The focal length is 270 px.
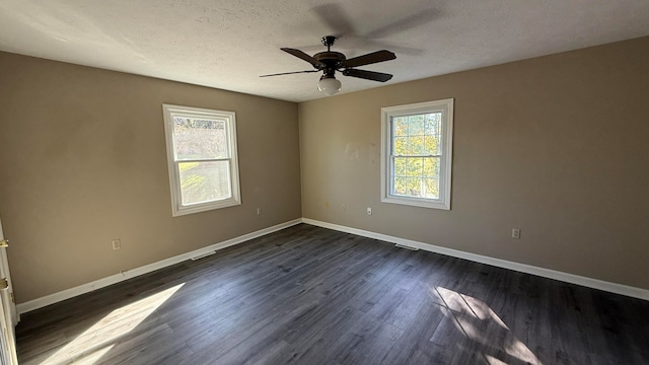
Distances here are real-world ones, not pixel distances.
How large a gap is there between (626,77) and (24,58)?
579 centimetres

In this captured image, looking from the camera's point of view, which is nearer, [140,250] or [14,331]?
[14,331]

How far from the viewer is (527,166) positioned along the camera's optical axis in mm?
3123

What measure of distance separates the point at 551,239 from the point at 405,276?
1702 mm

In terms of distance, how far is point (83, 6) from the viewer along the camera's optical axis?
177cm

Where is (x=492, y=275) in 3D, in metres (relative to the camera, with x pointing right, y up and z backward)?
(2.02, -1.11, -3.19)

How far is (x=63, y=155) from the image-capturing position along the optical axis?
2.79 meters

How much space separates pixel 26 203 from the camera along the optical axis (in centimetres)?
262

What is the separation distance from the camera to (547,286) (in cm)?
290

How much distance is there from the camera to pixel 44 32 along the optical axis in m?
2.12

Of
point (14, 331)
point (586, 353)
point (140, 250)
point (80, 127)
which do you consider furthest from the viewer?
point (140, 250)

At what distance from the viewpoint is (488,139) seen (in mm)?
3361

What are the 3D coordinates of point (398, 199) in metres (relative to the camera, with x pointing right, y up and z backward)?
(1.18, -0.27, -4.26)

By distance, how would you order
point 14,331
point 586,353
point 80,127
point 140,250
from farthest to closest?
point 140,250 > point 80,127 > point 14,331 > point 586,353

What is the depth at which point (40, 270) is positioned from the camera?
8.92ft

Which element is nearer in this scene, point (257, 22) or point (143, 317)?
point (257, 22)

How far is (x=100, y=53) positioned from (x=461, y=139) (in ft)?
13.7

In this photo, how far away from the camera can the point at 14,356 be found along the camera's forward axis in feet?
5.08

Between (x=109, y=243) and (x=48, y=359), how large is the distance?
1.35 m

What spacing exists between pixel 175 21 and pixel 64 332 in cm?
281

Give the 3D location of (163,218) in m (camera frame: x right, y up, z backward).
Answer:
(-2.17, -0.49, -3.59)

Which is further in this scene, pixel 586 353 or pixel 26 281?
pixel 26 281

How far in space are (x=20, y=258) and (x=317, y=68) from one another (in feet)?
11.3
